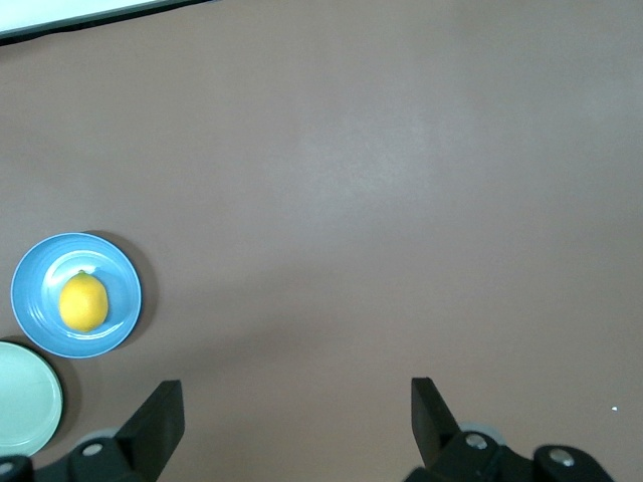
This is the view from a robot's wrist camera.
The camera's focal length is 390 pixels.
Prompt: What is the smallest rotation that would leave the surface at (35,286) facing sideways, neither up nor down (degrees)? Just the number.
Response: 72

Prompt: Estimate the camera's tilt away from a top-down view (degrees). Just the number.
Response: 4

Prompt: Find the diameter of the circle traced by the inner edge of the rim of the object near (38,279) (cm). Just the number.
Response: 18.2

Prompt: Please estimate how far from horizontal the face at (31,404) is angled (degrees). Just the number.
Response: 5

